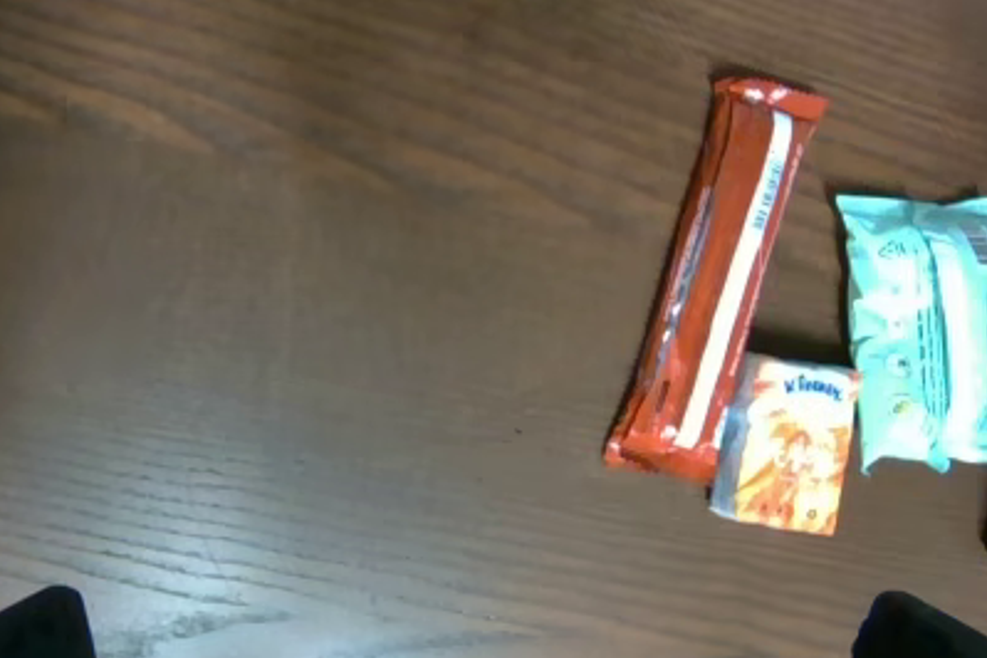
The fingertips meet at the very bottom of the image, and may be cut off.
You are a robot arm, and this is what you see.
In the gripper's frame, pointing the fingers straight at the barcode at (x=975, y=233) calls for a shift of 218 millimeters to the right and 33 millimeters down.
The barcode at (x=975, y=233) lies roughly 340 millimeters from the fingertips.
